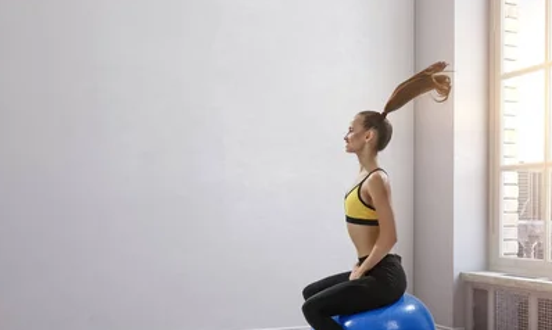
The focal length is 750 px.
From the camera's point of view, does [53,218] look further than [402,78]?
No

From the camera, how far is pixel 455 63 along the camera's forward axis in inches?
179

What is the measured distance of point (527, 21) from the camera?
437cm

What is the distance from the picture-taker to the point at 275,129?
4555 mm

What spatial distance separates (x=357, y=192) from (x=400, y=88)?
0.52 m

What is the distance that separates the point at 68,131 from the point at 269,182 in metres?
1.23

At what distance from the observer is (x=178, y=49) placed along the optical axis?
14.2 feet

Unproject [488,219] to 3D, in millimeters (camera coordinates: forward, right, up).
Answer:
(4566, 1298, -334)

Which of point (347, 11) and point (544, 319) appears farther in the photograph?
point (347, 11)

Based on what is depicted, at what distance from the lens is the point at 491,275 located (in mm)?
4260

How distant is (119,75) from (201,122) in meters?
0.54

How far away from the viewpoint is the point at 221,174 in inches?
173

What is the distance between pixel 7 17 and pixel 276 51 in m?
1.56

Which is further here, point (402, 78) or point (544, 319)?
point (402, 78)

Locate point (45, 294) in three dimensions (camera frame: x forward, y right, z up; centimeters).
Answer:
(394, -123, -69)

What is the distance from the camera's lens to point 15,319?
12.7ft

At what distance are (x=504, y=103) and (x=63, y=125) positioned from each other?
259 cm

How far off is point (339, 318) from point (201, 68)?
1865mm

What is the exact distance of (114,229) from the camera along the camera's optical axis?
4.12m

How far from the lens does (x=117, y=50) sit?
417 centimetres

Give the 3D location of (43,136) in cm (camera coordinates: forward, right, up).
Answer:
(398, -124, 15)
